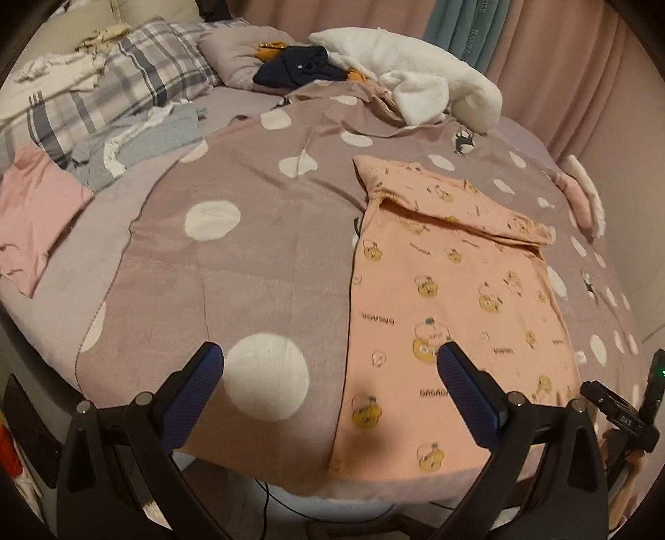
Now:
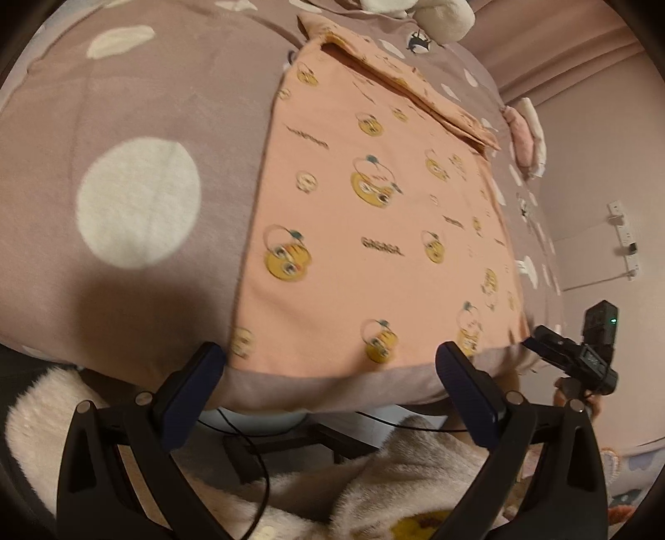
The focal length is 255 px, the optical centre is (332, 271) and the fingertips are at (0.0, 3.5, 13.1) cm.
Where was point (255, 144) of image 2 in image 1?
[341, 334]
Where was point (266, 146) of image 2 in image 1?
[349, 334]
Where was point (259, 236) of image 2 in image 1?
[347, 403]
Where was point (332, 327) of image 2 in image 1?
[396, 452]
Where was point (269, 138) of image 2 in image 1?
[350, 327]
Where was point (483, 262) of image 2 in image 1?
[535, 373]
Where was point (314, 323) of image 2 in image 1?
[384, 450]
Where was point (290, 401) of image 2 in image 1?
[366, 494]
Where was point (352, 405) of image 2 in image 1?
[412, 497]
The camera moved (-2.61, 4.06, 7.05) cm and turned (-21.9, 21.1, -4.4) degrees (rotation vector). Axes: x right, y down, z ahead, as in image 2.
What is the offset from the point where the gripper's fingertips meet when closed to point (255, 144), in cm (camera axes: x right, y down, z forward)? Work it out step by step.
Same point in image 1: (341, 334)
Lens distortion: too large to triangulate
Depth by eye ≈ 12.4 cm
Right of the camera ≈ -4.3 cm
Down from the camera ≈ -7.0 cm
From the fingertips = (right, down, depth) − fingertips = (-4.3, -7.0, 12.4) − (0.0, 3.5, 13.1) = (-4.3, -10.5, -0.7) cm
Is that point where the fingertips would close? no
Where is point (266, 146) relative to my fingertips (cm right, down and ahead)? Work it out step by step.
Same point in image 1: (349, 334)
Lens distortion: too large to triangulate
Depth by eye ≈ 12.8 cm
Right of the camera ≈ -3.8 cm
Down from the camera ≈ -7.1 cm
From the fingertips = (right, down, depth) − fingertips = (-3.8, -7.1, 12.8) − (0.0, 3.5, 13.1) = (-3.8, -10.6, -0.3) cm
Is that point where the fingertips would close? no
